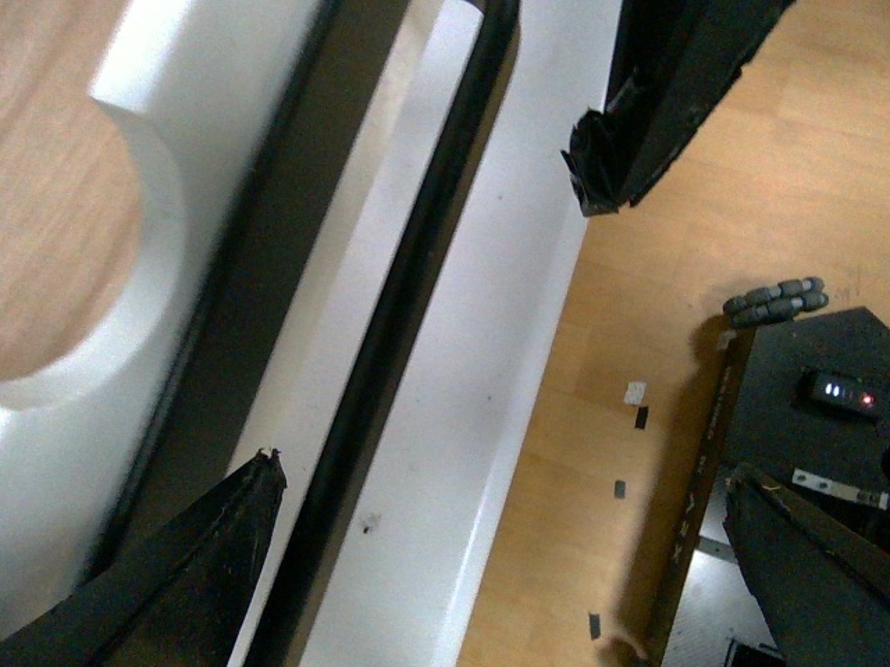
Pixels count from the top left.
Work out how much the end effector should move sideways and vertically to point at the long black bar handle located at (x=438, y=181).
Answer:
0.4 inches to the left and 1.6 inches up
how far forward must the claw go to be level with the wide white-fronted wooden drawer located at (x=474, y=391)
Answer:
about 5.3 inches
How far must the end effector move forward until its tips are level with the long black bar handle?
Answer:
about 1.4 inches
